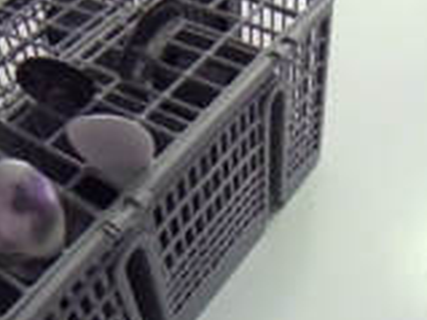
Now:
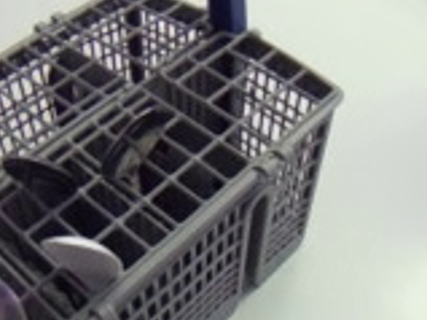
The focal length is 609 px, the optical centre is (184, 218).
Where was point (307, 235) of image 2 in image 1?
[323, 155]
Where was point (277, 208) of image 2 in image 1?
[293, 109]
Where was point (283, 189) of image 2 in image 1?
[296, 85]
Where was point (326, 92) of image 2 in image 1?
out of view
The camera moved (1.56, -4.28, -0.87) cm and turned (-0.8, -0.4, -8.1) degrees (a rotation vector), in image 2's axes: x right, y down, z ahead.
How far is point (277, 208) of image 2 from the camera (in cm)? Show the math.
Same point in image 1: (293, 109)
Lens distortion: small
Without the rotation = (293, 109) rotated by (0.8, 0.4, 8.1) degrees = (313, 117)
Shift in y = 117 - 208 = -91 px
Pixels from centre = 117 - 218 = -101 px
Depth = (focal length · move down - pixels from centre · move ahead) / shift = (609 · (-4.28) - (-101) · (-0.87)) / (-91) = (-2606.52 - 87.87) / (-91) = -2694.39 / (-91) = 29.6 cm
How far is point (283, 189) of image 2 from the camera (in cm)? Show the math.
Same point in image 1: (296, 85)
Lens distortion: small
Without the rotation = (296, 85) rotated by (0.8, 0.4, 8.1) degrees = (319, 93)
Shift in y = 93 - 189 = -96 px
Pixels from centre = 93 - 218 = -125 px
Depth = (focal length · move down - pixels from centre · move ahead) / shift = (609 · (-4.28) - (-125) · (-0.87)) / (-96) = (-2606.52 - 108.75) / (-96) = -2715.27 / (-96) = 28.3 cm
